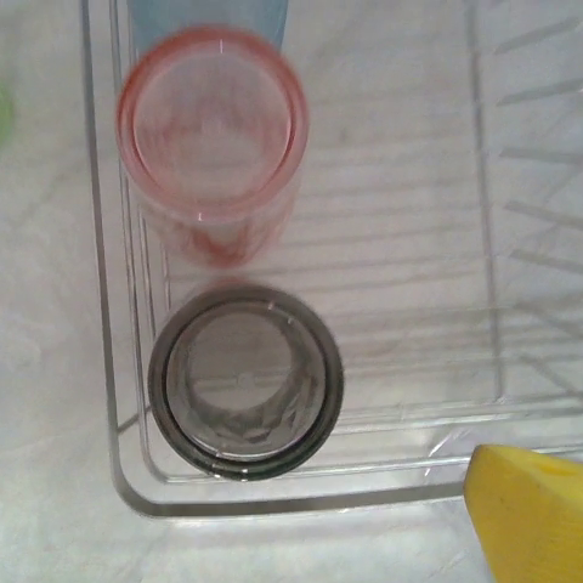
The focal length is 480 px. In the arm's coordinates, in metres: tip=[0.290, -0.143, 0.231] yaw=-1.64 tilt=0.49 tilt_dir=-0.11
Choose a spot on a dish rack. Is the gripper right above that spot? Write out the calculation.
Dish rack: at (448, 242)
Going straight down, the gripper lands at: (217, 358)
Offset right in the image ~ 0.151 m
Offset up in the image ~ 0.073 m
Image right, in the arm's axes = (cos(yaw), sin(yaw)) = (cos(-1.64), sin(-1.64)) = (-0.069, -0.998)
Image up, in the arm's axes = (-sin(yaw), cos(yaw)) = (0.998, -0.069)
Move = offset right * image right + offset up * image up = 0.151 * (-0.069, -0.998) + 0.073 * (0.998, -0.069) = (0.062, -0.156) m
Goal = tip + move = (0.290, -0.143) + (0.062, -0.156) = (0.352, -0.299) m
Length of the move = sqrt(0.062**2 + (-0.156)**2) = 0.168 m
Lined up (within 0.02 m)? 0.168 >= 0.02, so no
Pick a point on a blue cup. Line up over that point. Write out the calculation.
Blue cup: at (157, 18)
Going straight down, the gripper lands at: (217, 358)
Offset right in the image ~ -0.036 m
Offset up in the image ~ 0.219 m
Image right, in the arm's axes = (cos(yaw), sin(yaw)) = (cos(-1.64), sin(-1.64)) = (-0.069, -0.998)
Image up, in the arm's axes = (-sin(yaw), cos(yaw)) = (0.998, -0.069)
Move = offset right * image right + offset up * image up = -0.036 * (-0.069, -0.998) + 0.219 * (0.998, -0.069) = (0.221, 0.021) m
Goal = tip + move = (0.290, -0.143) + (0.221, 0.021) = (0.511, -0.122) m
Length of the move = sqrt(0.221**2 + 0.021**2) = 0.222 m
Lined up to begin with (within 0.02 m)? 0.222 >= 0.02, so no
